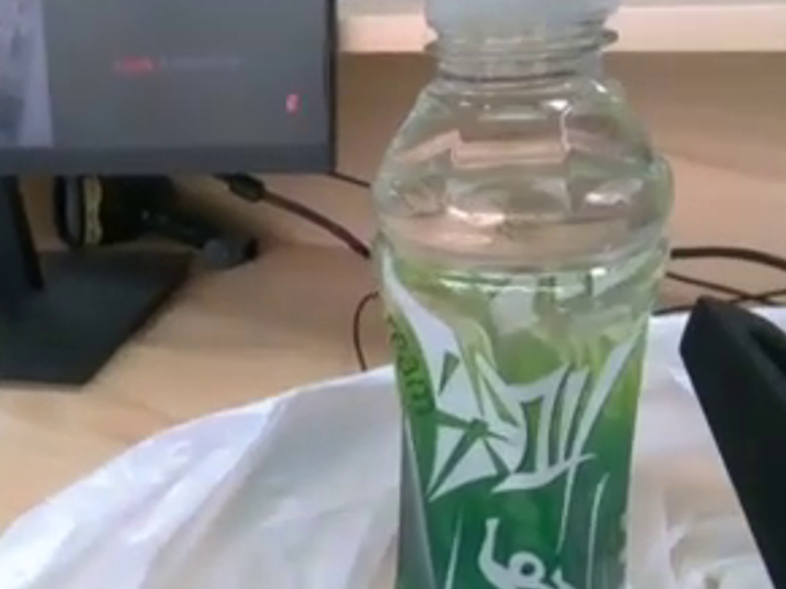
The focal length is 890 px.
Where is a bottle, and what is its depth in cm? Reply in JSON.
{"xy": [522, 179], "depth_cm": 17.3}
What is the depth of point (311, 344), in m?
0.510
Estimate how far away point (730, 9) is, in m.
0.363
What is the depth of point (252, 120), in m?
0.466
